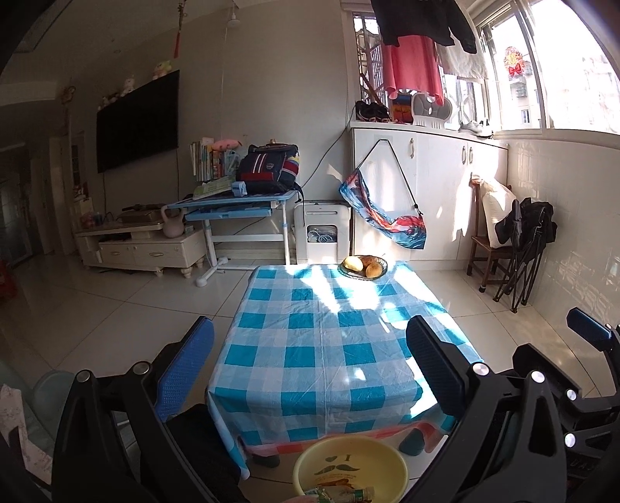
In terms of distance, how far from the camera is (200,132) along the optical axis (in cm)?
153.4

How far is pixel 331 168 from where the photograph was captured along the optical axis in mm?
1579

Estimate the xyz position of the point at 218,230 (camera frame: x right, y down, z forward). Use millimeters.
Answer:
(-706, -163, 1774)

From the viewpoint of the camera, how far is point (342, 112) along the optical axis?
1424 mm

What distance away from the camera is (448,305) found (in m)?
1.152

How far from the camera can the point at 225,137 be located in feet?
5.059

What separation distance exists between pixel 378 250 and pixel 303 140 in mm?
905

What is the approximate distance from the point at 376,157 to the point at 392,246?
0.576 meters

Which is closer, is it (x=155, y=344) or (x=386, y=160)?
(x=155, y=344)

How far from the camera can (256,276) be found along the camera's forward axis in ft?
2.250

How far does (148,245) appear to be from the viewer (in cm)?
151.6

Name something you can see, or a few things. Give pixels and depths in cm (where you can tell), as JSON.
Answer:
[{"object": "backpack", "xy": [267, 170], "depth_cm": 119.7}, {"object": "yellow basin", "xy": [348, 464]}, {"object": "TV cabinet", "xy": [143, 247], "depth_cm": 152.8}, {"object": "blue checked cloth", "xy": [329, 340], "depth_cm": 44.1}]

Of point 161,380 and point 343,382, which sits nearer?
point 161,380

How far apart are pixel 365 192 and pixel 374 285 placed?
2.795 feet

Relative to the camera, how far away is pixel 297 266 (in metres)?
0.747

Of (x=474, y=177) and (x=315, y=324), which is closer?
(x=315, y=324)

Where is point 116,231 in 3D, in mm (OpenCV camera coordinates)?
(-1643, -168, 1550)

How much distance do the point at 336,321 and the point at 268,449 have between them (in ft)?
1.021
